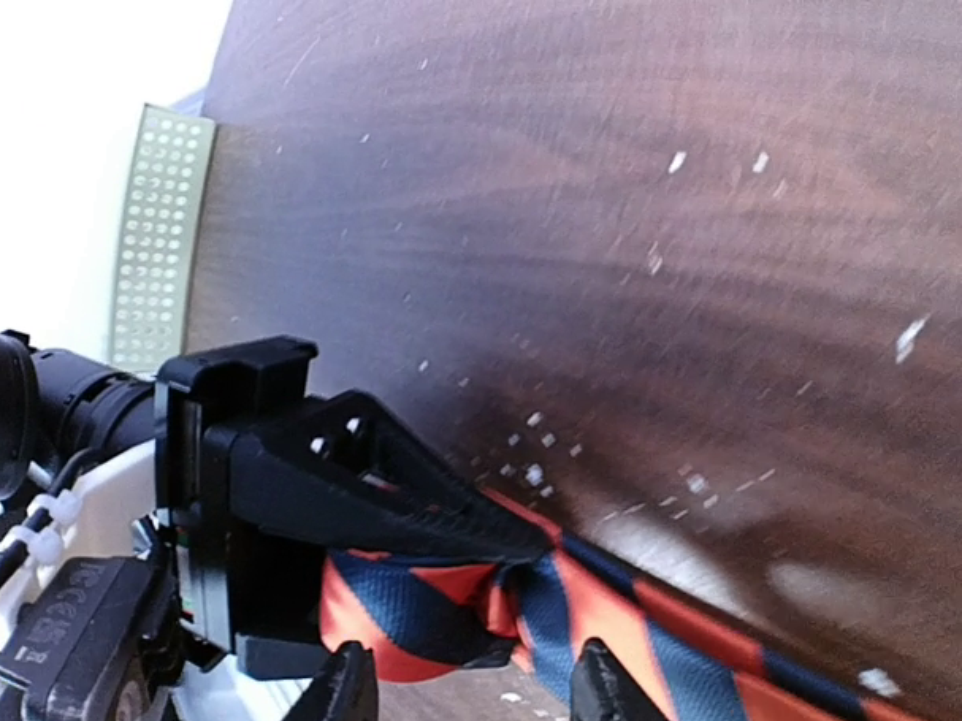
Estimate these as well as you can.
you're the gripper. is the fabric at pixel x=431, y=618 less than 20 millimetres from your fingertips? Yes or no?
No
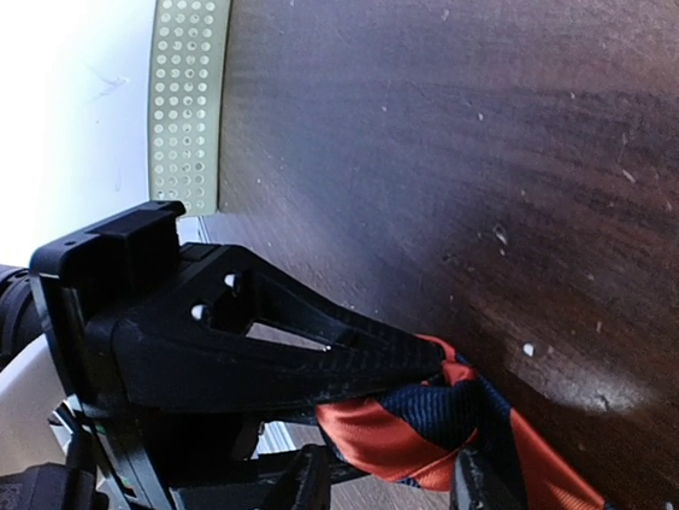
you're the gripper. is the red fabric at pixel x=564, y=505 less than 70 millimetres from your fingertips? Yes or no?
Yes
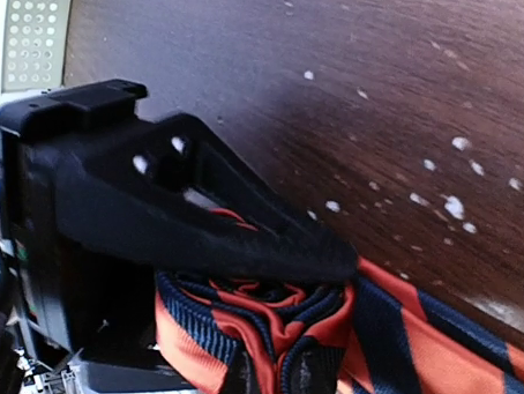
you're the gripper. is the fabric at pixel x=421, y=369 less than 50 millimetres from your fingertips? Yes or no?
Yes
